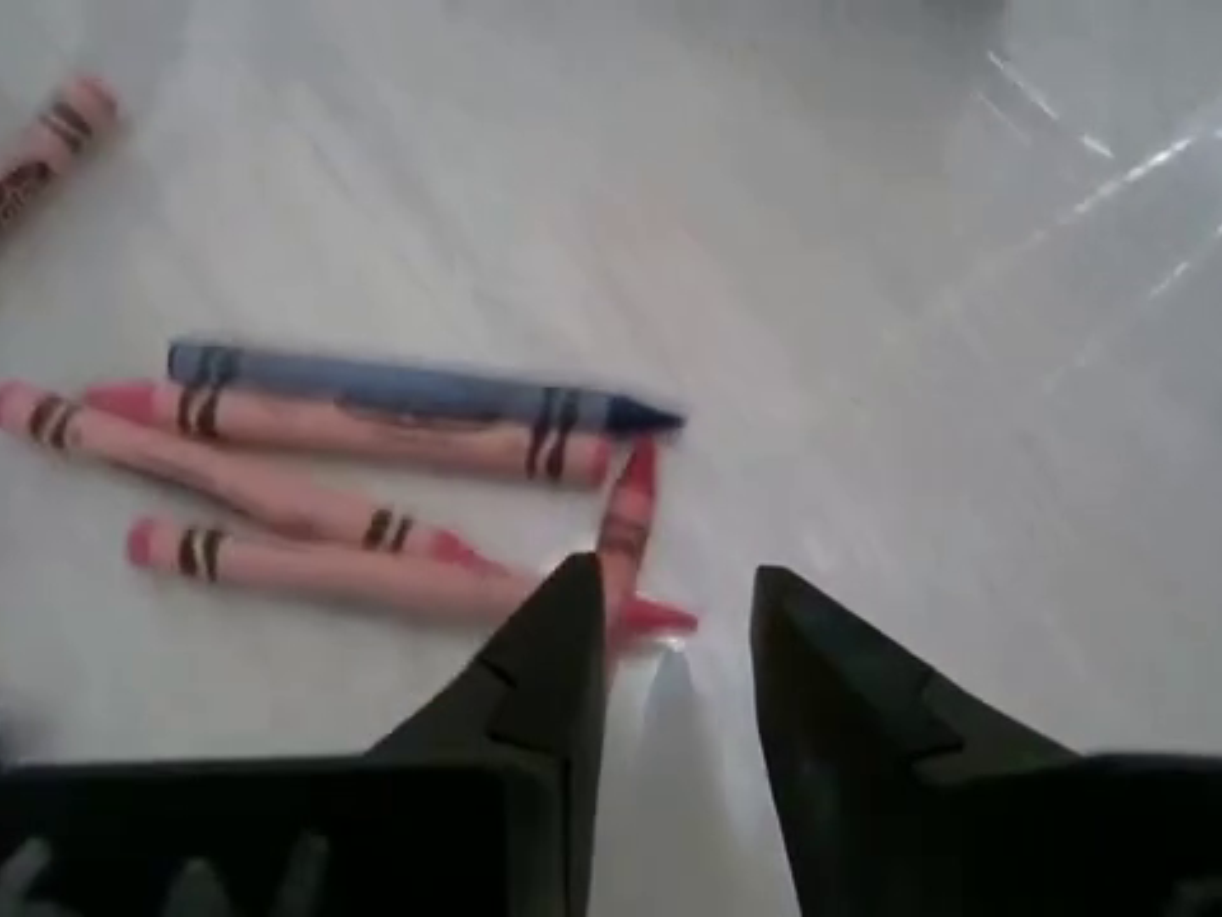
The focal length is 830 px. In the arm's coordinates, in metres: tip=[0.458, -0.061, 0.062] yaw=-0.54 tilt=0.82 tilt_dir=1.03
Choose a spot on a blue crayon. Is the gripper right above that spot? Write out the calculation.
Blue crayon: at (418, 385)
Spot straight below the gripper: (651, 690)
Gap right in the image ~ -0.047 m
Gap up in the image ~ 0.055 m
Image right, in the arm's axes = (cos(yaw), sin(yaw)) = (cos(-0.54), sin(-0.54)) = (0.858, -0.514)
Image up, in the arm's axes = (-sin(yaw), cos(yaw)) = (0.514, 0.858)
Move = gap right * image right + gap up * image up = -0.047 * (0.858, -0.514) + 0.055 * (0.514, 0.858) = (-0.012, 0.071) m
Goal = tip + move = (0.458, -0.061) + (-0.012, 0.071) = (0.446, 0.010) m
Distance to move = sqrt((-0.012)**2 + 0.071**2) = 0.072 m
Lined up (within 0.02 m)? 0.072 >= 0.02, so no
